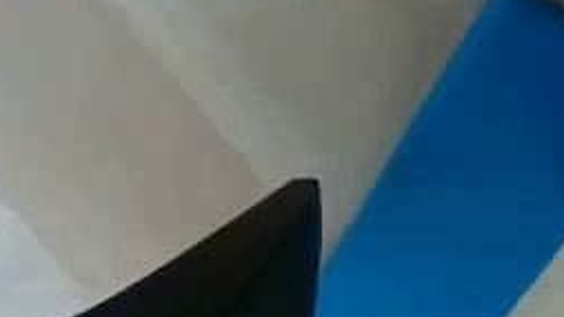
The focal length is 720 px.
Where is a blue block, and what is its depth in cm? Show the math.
Location: (545, 105)
Edge pixels: (377, 183), (533, 281)
Size in the image = √((533 − 377)² + (281 − 183)²) = 184 px
Real size ≈ 3.0 cm
Distance = focal length × real size / size in the image = 720 × 3.0 / 184 = 11.7 cm
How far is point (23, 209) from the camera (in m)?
0.145
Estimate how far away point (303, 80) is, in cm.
12.6
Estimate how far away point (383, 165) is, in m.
0.128
